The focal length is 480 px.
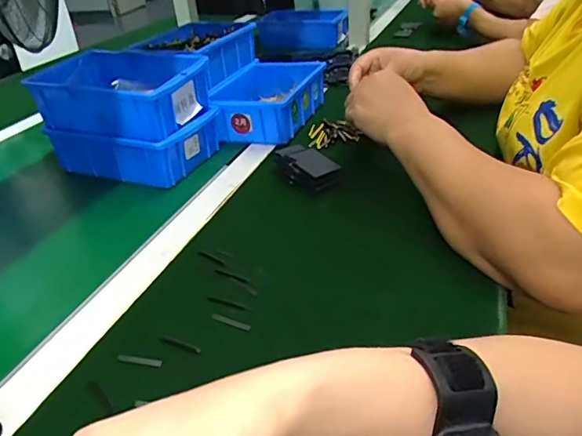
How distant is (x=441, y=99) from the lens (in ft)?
2.576

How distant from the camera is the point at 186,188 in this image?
70.6cm

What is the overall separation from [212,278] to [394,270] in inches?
7.92

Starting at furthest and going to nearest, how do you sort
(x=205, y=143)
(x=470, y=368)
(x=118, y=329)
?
(x=205, y=143), (x=118, y=329), (x=470, y=368)

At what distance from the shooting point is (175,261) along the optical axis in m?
0.472

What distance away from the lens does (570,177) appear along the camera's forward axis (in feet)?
1.227

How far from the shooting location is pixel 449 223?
0.444 m

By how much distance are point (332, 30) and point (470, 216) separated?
108.2 cm

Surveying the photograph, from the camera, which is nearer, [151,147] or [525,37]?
[151,147]

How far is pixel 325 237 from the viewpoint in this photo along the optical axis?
56.1 cm

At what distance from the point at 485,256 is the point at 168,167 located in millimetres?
379

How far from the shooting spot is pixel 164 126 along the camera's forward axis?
57.6cm

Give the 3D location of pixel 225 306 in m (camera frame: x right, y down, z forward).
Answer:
(-0.055, 0.074, 0.407)

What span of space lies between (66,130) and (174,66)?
16.9 cm

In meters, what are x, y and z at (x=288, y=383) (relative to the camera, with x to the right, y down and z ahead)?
(-0.001, 0.071, 0.207)

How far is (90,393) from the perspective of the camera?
0.338 m

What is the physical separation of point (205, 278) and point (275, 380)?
0.241m

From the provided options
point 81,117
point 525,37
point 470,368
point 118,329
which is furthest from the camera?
point 525,37

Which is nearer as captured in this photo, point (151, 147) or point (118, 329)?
point (118, 329)

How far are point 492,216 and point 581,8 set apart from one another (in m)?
0.331

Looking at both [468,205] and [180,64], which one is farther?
[180,64]

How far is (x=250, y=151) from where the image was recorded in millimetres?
672

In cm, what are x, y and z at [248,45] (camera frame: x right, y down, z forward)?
(-7.7, -30.9, 86.8)
